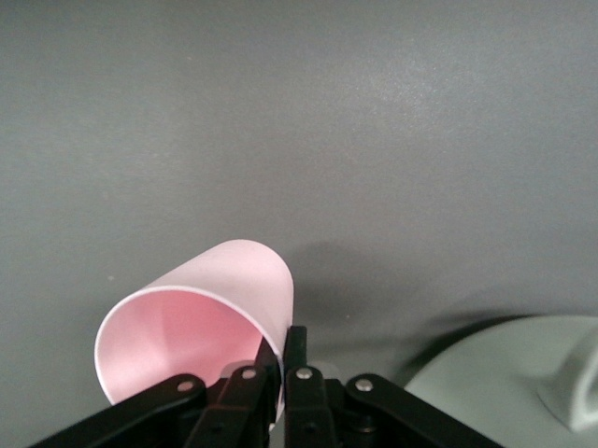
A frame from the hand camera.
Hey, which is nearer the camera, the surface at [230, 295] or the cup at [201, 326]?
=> surface at [230, 295]
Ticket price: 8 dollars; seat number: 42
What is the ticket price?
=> The ticket price is 8 dollars.
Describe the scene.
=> A black gripper reaches in from the bottom edge, next to a pink cup lying on its side on a plain grey surface. A pale green, round object with a handle is partly visible at the lower right.
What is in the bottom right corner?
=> A pale green lid-like object with a handle
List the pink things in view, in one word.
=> Cup
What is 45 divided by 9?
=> 45 divided by 9 is 5.
